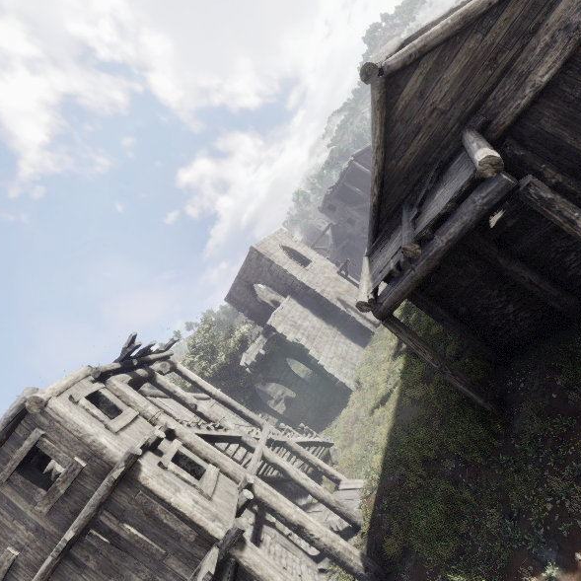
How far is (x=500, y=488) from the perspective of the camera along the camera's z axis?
732 centimetres

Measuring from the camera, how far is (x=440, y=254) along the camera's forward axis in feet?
23.3

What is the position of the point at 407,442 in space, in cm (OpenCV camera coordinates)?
(396, 510, 1076)

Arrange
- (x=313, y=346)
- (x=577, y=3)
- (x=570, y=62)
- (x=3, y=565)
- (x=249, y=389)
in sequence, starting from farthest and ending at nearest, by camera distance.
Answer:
(x=249, y=389)
(x=313, y=346)
(x=3, y=565)
(x=570, y=62)
(x=577, y=3)

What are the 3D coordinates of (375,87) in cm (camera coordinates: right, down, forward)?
(205, -491, 747)

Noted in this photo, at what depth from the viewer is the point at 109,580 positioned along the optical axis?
709 cm

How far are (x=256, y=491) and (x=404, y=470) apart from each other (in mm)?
4887

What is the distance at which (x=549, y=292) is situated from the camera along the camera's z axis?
8.17 metres

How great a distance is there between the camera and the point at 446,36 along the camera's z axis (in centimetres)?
656

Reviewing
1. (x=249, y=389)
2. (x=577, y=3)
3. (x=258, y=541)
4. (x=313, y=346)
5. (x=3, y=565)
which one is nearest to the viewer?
(x=577, y=3)

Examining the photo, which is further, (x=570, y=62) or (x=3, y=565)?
(x=3, y=565)

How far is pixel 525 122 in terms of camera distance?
6933mm

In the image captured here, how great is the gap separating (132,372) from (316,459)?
8.42 m

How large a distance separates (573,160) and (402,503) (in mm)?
10406

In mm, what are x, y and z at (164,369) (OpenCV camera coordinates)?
(-5112, 3180, 12937)

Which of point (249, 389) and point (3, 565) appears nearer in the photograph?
point (3, 565)

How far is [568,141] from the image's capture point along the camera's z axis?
6752 mm

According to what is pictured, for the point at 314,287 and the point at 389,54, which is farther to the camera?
the point at 314,287

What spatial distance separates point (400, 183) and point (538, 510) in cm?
796

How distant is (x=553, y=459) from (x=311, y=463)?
30.5ft

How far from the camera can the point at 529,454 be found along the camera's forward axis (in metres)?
7.07

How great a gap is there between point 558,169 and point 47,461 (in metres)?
15.6

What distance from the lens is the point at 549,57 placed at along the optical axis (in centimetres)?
615
